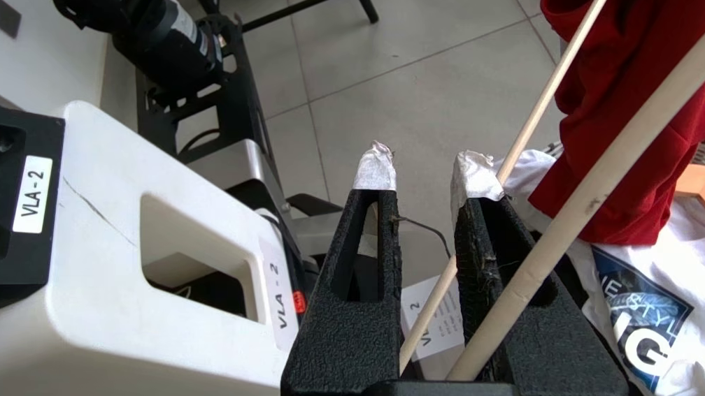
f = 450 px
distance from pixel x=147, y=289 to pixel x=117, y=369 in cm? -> Approximately 4.2 cm.
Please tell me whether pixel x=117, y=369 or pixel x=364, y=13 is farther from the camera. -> Pixel x=364, y=13 is farther.
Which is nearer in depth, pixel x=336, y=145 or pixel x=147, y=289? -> Pixel x=147, y=289 is the nearer one.
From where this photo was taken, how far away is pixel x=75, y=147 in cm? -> Around 24.6 cm.
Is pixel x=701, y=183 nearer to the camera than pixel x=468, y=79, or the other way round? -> The closer one is pixel x=701, y=183.
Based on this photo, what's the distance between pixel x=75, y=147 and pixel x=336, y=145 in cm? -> The distance is about 93.8 cm.
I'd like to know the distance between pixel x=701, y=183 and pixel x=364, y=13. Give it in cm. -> Around 105.0 cm, point to point.
